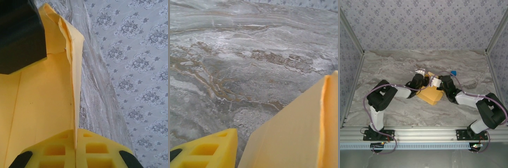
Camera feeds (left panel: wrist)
1. Range to the black housing at [0, 31]?
A: 3.7 cm
B: 7.2 cm
C: 14.2 cm
B: 7.2 cm
2. What's the depth to the spot at [118, 153]?
A: 21.2 cm
B: 6.2 cm
C: 11.5 cm
B: 6.2 cm
3. Camera-to-spot at [131, 149] range?
A: 48.8 cm
B: 82.9 cm
A: 48.8 cm
4. Which is further off, the spot at [76, 8] or the spot at [126, 79]?
A: the spot at [126, 79]
B: the spot at [76, 8]
A: the spot at [126, 79]
5. Which lies at the greater depth: the spot at [150, 75] or the spot at [56, 74]?
A: the spot at [150, 75]
B: the spot at [56, 74]
A: the spot at [150, 75]
